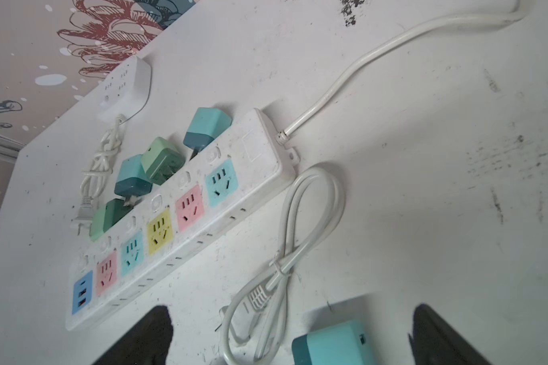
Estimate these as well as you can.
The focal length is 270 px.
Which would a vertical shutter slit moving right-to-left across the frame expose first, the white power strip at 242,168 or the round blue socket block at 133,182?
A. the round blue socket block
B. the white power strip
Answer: B
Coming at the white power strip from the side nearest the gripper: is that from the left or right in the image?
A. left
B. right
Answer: B
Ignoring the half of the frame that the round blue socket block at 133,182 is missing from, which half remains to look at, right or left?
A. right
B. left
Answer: B
